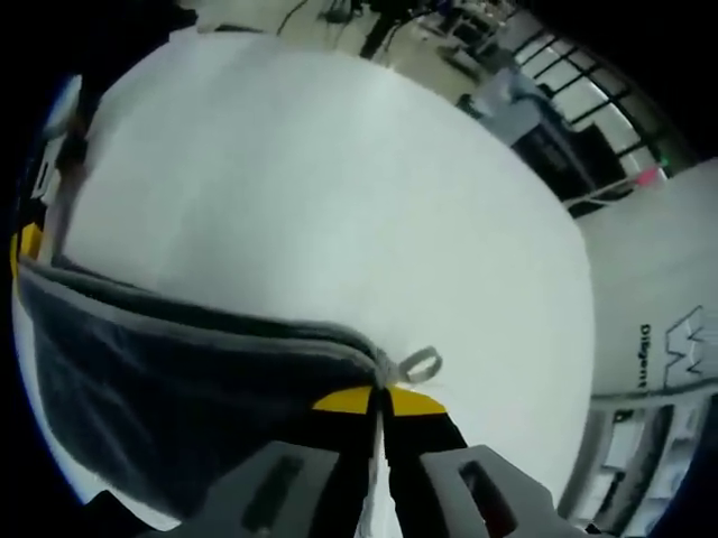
Say the depth of the table at pixel (314, 191).
A) 7.3 inches
B) 3.6 inches
A
What is the distance between the table at pixel (314, 191) and the surface at (542, 324), measured point to point?
A) 7.7 inches
B) 13.9 inches
C) 4.2 inches
B
Which is nearest the camera out of the surface at (527, 112) and the surface at (478, 420)?
A) the surface at (478, 420)
B) the surface at (527, 112)
A
The surface at (413, 360) is how far from the camera?
A) 7.1 inches
B) 12.5 inches
A
Determine whether the surface at (532, 363) is positioned farther from the camera than the surface at (355, 173).
A) No
B) Yes
B
Is the camera more than 2.7 inches away from the surface at (301, 307)?
A) Yes
B) No
A
Next, the distance between the surface at (527, 112) and the surface at (478, 420).
A) 80.4 inches
B) 121.9 inches
A
